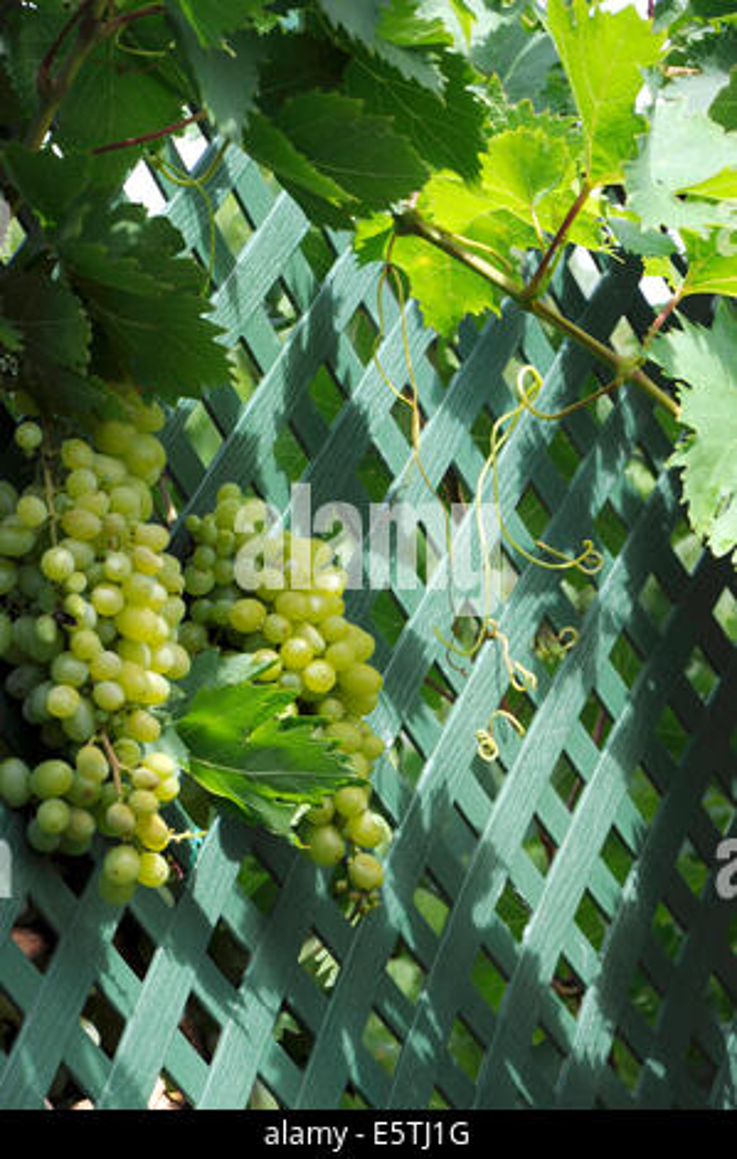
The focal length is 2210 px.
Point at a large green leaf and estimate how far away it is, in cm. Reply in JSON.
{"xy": [353, 149], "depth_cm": 108.1}
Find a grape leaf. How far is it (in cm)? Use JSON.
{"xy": [257, 745], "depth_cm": 111.3}
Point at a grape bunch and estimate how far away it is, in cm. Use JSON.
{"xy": [294, 657], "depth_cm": 115.6}
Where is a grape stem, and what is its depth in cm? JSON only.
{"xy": [533, 304], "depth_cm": 128.9}
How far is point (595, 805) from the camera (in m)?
1.43
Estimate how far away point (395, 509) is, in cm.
132.7
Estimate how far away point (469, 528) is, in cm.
137.2
